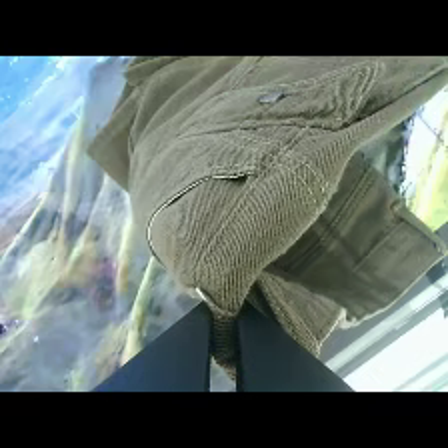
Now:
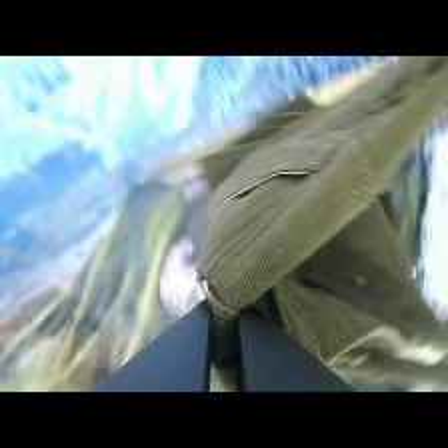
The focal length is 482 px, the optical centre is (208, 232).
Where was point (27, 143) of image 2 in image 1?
out of view
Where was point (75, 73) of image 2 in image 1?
out of view
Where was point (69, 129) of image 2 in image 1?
out of view
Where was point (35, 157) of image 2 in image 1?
out of view
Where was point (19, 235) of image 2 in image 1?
out of view
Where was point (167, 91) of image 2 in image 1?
out of view
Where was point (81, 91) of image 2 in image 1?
out of view
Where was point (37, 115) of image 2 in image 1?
out of view
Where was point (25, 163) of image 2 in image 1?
out of view
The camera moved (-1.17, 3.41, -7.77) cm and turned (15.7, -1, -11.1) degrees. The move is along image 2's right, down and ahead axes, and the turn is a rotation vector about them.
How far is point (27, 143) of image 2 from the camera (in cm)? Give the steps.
Match in image 1: out of view, so can't triangulate
Estimated depth ≈ 70.9 cm
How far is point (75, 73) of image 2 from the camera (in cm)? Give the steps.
Match in image 1: out of view, so can't triangulate
Estimated depth ≈ 67.6 cm
